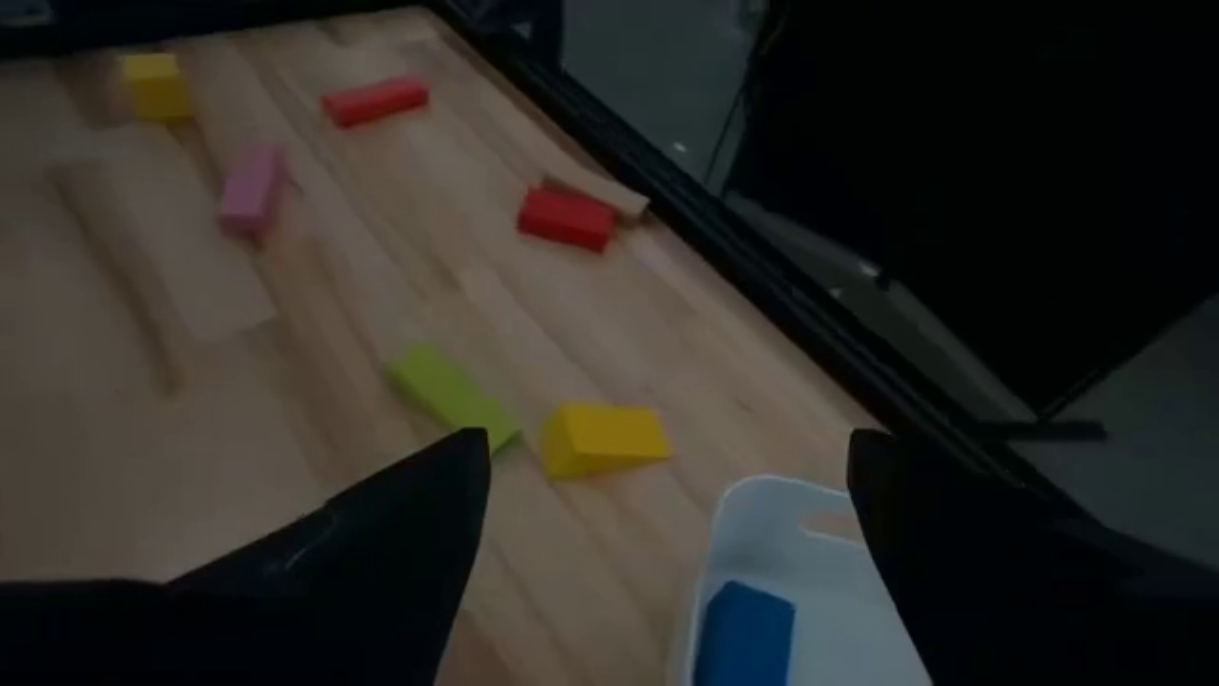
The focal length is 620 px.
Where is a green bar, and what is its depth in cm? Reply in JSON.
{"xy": [454, 397], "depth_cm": 31.0}
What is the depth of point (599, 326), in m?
0.38
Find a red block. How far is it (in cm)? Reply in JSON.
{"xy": [566, 214], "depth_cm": 41.1}
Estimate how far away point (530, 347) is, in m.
0.36
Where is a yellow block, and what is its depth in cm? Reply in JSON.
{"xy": [604, 435], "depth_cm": 30.8}
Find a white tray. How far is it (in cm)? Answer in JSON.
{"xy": [800, 572], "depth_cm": 28.3}
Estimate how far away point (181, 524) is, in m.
0.26
